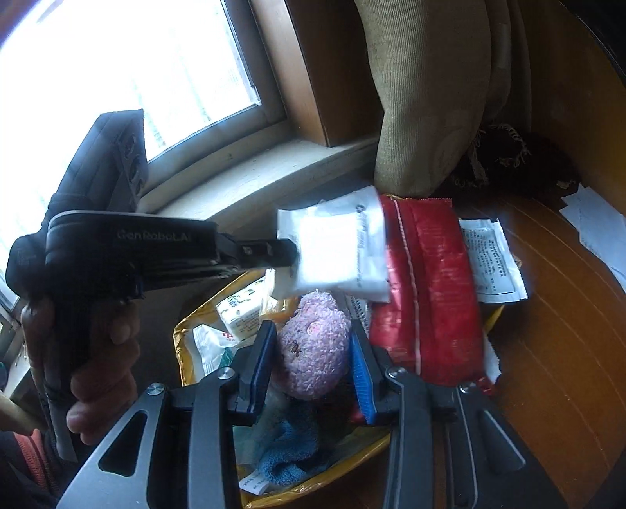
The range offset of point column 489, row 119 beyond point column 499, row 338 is 116 mm.
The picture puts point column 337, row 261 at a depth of 152 mm.
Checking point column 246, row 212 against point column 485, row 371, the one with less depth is point column 485, row 371.
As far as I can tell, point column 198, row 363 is 200 mm from the camera.
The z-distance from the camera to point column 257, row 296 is 196 mm.
